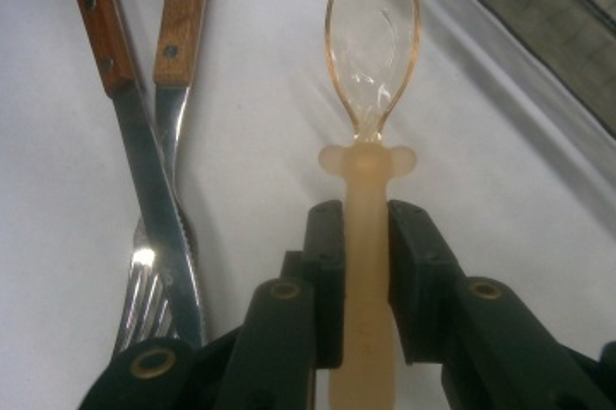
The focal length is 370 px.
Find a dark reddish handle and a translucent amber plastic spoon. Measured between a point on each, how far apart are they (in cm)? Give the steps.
Dark reddish handle: at (117, 65), depth: about 13.3 cm
Translucent amber plastic spoon: at (373, 26), depth: about 9.4 cm
Difference in the image plane: about 8.8 cm
Depth difference = 13.3 - 9.4 = 3.9 cm
Distance = sqrt(difference in the image plane^2 + depth difference^2) = sqrt(8.8^2 + 3.9^2) = 9.6 cm
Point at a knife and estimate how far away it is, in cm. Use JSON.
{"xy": [154, 192], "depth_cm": 12.8}
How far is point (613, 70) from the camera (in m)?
0.111
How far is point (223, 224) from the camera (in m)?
0.133
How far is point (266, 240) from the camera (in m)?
0.132
